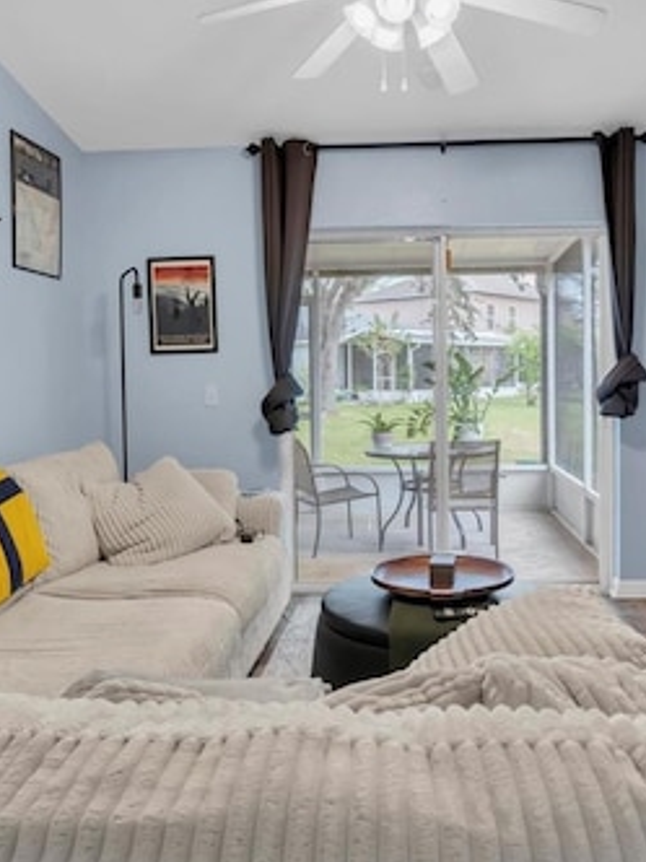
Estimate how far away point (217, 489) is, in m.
3.915
